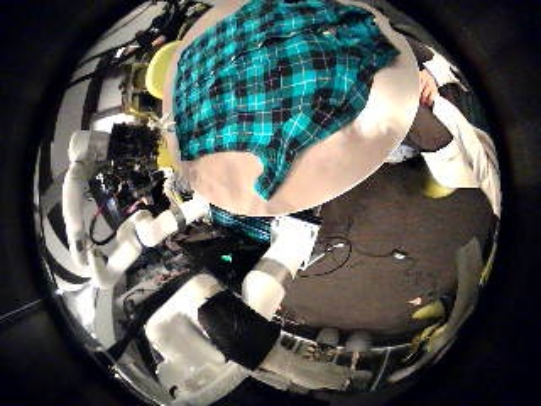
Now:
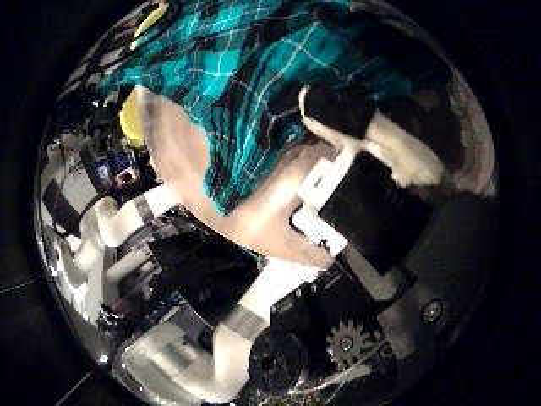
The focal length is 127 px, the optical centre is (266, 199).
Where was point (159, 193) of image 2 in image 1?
[189, 205]
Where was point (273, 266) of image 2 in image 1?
[279, 235]
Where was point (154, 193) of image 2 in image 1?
[185, 205]
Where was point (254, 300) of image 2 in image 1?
[269, 252]
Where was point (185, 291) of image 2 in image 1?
[214, 271]
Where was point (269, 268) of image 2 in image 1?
[277, 236]
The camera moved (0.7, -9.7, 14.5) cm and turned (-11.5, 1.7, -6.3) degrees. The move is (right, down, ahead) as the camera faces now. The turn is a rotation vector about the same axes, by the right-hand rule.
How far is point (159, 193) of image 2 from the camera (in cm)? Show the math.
Same point in image 1: (189, 205)
Lens distortion: too large to triangulate
Depth ≈ 34.2 cm
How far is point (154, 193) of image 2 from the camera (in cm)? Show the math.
Same point in image 1: (185, 205)
Lens distortion: too large to triangulate
Depth ≈ 33.0 cm
